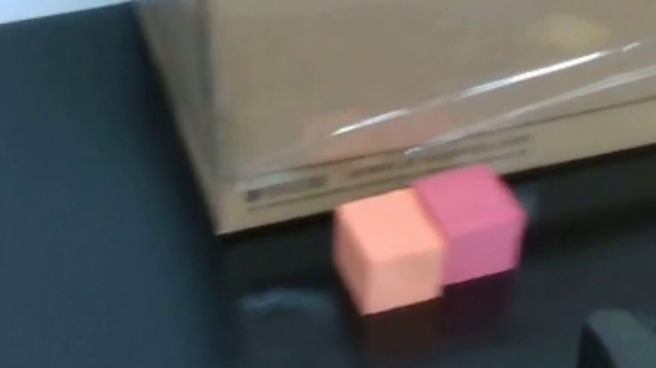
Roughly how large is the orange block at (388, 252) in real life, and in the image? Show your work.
True span ≈ 4.9 cm
Edges: (375, 196), (402, 305)
Span in the image = sqrt((402 - 375)^2 + (305 - 196)^2) = 112 px
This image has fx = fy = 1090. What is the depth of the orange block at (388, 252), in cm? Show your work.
Distance from the camera = focal length * true span / span in the image = 1090 * 4.9 / 112 = 47.7 cm
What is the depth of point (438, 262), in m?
0.478
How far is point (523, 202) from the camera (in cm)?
53.8
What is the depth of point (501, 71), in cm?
49.7
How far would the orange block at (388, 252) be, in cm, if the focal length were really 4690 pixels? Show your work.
Distance from the camera = focal length * true span / span in the image = 4690 * 4.9 / 112 = 205.2 cm
